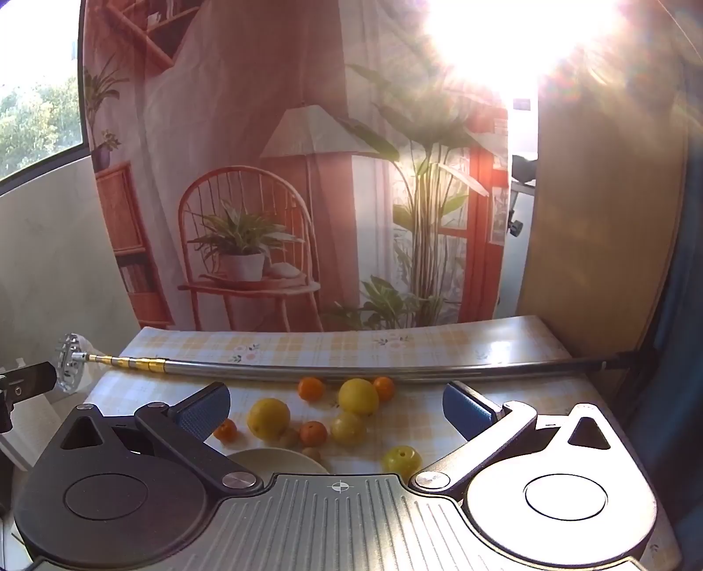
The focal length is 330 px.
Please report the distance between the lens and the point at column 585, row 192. 44.8 centimetres
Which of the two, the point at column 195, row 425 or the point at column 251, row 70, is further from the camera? the point at column 251, row 70
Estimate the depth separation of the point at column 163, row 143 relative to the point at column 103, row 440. 67.5 centimetres
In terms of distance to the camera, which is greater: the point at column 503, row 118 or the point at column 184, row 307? the point at column 184, row 307
